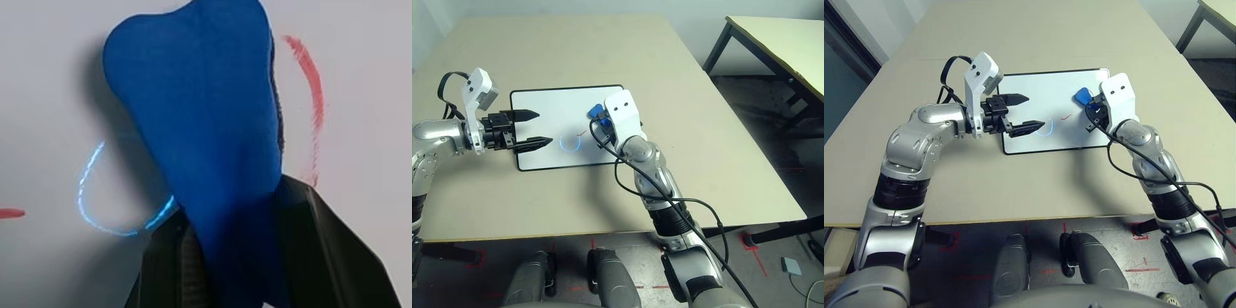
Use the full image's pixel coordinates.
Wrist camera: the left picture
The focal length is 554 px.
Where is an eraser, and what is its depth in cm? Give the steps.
Pixel: (194, 99)
Opposite edges: (173, 11), (279, 306)
Apparent size = sqrt((279 - 173)^2 + (306 - 11)^2) = 313 px
True size ≈ 7.6 cm
Depth = focal length * true size / apparent size = 554 * 7.6 / 313 = 13.5 cm
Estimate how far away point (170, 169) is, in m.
0.133
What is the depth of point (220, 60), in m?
0.131
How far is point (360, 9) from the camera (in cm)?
16.4
